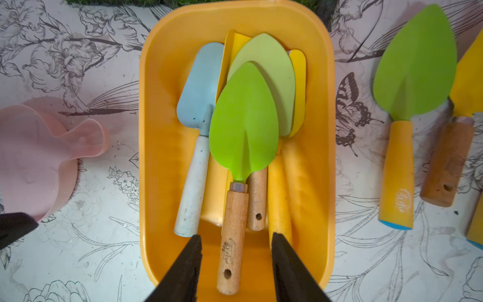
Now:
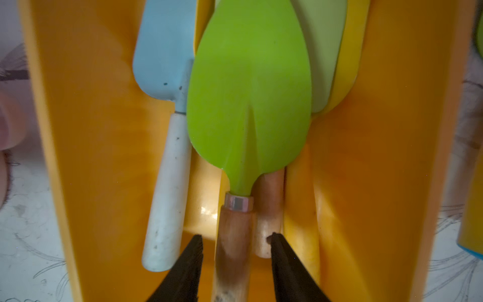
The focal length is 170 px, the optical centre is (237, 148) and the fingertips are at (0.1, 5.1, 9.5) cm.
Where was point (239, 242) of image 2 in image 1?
[238, 209]
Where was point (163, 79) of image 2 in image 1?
[193, 116]
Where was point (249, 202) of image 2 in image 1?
[245, 186]
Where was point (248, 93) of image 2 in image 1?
[244, 124]
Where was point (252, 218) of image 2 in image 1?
[246, 196]
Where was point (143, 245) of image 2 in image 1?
[175, 219]
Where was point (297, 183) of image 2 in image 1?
[274, 178]
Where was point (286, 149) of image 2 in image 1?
[264, 155]
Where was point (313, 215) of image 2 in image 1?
[285, 200]
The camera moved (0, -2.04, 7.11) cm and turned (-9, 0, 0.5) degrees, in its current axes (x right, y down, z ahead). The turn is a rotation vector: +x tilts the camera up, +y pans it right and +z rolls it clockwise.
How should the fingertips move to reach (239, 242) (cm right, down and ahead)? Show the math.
Match in image 1: (238, 209)
Lens distortion: small
With the camera's turn undone = (238, 209) rotated by (9, 0, -0.5) degrees = (238, 180)
Disparity in y = 180 - 242 = -62 px
Pixels from centre = 180 - 148 = 32 px
Depth = (focal length * move down - pixels from centre * move ahead) / disparity = (170 * (-2.04) - 32 * 7.11) / (-62) = (-346.8 - 227.52) / (-62) = -574.32 / (-62) = 9.3 cm
Right of the camera: about 0.1 cm
Down from the camera: about 4.8 cm
Offset = (right, down, depth) - fingertips = (0.1, 4.8, 9.3) - (0.1, 5.1, 9.5) = (0.0, -0.3, -0.2) cm
Between the fingers? yes
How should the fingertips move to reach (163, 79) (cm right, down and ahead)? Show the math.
Match in image 1: (193, 116)
Lens distortion: small
With the camera's turn undone = (193, 116) rotated by (9, 0, -0.5) degrees = (191, 88)
Disparity in x = 191 - 163 = 28 px
Pixels from centre = 191 - 237 = -46 px
Depth = (focal length * move right - pixels from centre * move ahead) / disparity = (170 * 0 - (-46) * 7.11) / 28 = (0 - (-327.06)) / 28 = 327.06 / 28 = 11.7 cm
Right of the camera: about -5.1 cm
Down from the camera: about -4.4 cm
Offset = (right, down, depth) - fingertips = (-5.1, -4.4, 11.7) - (0.1, 5.1, 9.5) = (-5.2, -9.5, 2.2) cm
Between the fingers? no
